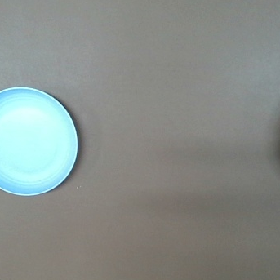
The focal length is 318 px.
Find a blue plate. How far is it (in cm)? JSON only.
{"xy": [24, 142], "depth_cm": 59.7}
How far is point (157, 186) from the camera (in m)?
0.62
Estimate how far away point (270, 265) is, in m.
0.66
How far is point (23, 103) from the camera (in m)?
0.58
